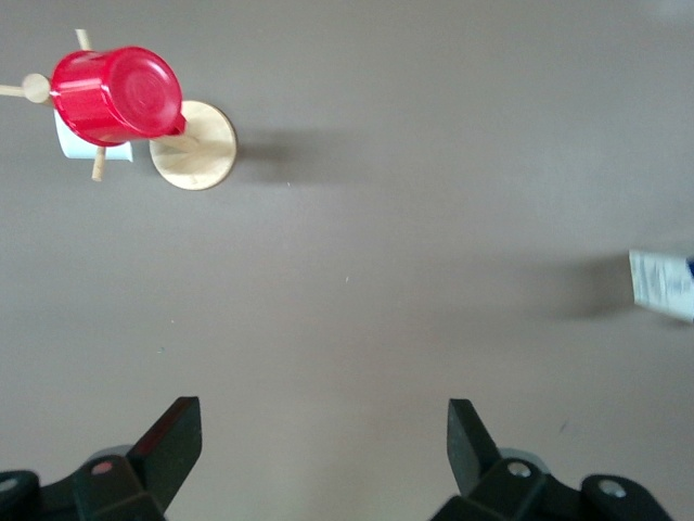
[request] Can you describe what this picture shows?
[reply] A robot's black gripper fingers are over a plain grey surface with a wooden mug tree holding a red mug and a pale one, while a whitish printed package sits at the right edge.
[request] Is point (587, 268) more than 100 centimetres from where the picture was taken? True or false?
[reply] false
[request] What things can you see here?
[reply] Wooden mug tree, red mug, pale mug, whitish printed package, black gripper fingers
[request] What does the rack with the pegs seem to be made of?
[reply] Light-coloured wood
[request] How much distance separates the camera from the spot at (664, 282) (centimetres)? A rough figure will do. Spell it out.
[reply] fifty-two centimetres
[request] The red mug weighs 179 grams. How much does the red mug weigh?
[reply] The red mug weighs 179 grams.
